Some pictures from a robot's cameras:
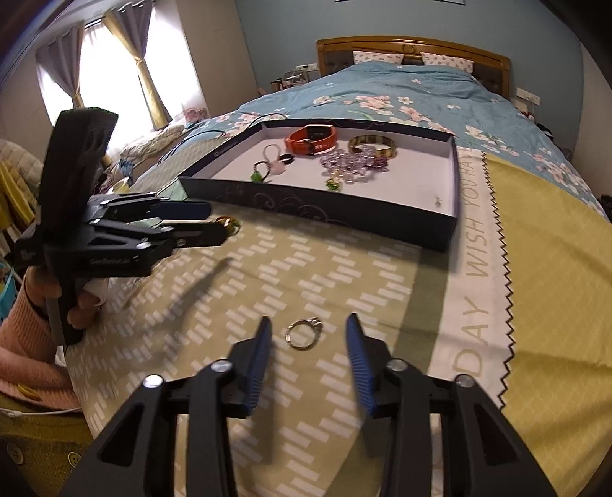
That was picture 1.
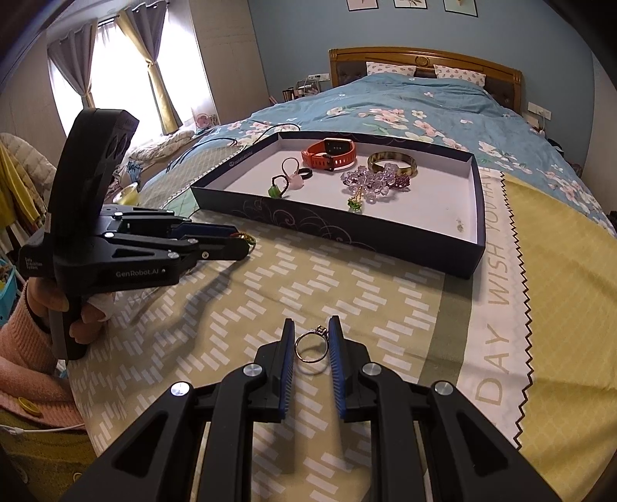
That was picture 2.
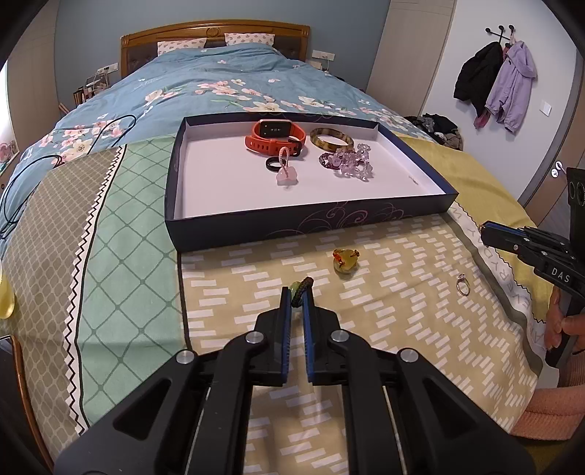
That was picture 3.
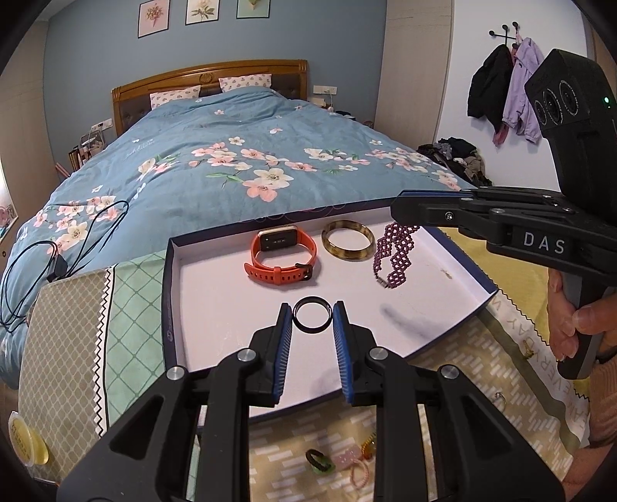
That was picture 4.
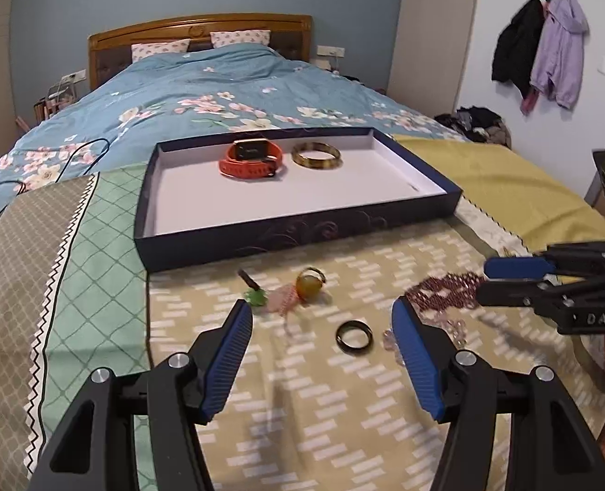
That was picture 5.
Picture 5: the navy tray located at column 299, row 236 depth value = 21.8 cm.
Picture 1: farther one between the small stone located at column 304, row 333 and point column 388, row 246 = Point column 388, row 246.
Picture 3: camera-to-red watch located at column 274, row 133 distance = 26.8 cm.
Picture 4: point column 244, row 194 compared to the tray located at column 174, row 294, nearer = The tray located at column 174, row 294.
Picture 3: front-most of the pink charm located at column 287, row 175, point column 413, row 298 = Point column 413, row 298.
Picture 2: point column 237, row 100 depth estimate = 206.4 cm.
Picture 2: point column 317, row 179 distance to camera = 26.3 cm.
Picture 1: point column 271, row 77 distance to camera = 212.6 cm.
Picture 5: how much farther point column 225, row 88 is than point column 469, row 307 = 75.1 cm.
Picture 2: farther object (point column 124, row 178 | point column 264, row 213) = Point column 124, row 178.
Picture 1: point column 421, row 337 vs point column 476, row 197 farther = Point column 476, row 197.
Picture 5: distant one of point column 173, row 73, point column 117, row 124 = Point column 173, row 73.
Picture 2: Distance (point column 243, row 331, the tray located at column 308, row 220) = 9.9 cm.
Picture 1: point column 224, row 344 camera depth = 13.4 cm.
